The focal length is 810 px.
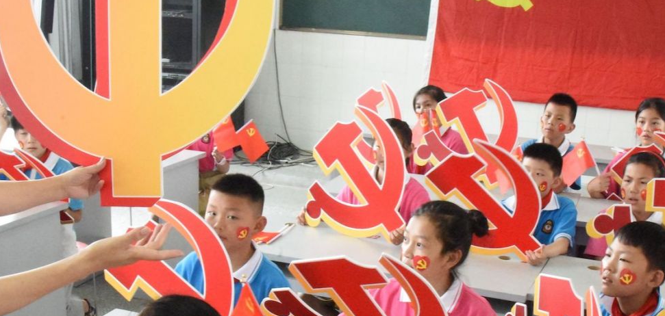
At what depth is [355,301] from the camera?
1.94 meters

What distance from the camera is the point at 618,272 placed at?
217 cm

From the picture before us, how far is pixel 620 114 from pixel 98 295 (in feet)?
13.5

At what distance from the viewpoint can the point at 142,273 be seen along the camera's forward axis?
6.40ft

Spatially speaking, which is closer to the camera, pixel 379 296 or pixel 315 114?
pixel 379 296

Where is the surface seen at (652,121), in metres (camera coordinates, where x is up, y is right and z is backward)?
(0.20, 1.74, -4.38)

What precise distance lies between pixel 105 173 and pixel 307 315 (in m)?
0.81

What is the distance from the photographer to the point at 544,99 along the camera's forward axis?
20.6ft

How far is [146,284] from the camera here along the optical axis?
1953 mm

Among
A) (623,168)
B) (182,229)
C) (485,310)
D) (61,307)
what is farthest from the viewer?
(623,168)

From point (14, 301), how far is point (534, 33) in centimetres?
553

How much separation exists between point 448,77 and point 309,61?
3.99 ft

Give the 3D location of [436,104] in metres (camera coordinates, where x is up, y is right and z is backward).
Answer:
(0.27, 0.54, -4.18)

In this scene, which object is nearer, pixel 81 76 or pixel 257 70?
pixel 257 70

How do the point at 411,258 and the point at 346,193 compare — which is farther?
the point at 346,193

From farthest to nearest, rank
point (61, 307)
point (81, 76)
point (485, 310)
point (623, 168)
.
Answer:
point (81, 76) > point (623, 168) > point (61, 307) > point (485, 310)

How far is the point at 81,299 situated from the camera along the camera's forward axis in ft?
11.8

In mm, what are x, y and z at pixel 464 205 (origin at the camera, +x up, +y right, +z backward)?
(-186, 515, -3124)

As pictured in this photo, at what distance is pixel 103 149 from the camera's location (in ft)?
4.43

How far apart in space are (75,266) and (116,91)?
293 mm

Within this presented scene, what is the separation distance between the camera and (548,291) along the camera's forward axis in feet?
6.55

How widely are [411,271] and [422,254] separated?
1.20ft

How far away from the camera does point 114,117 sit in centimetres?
134
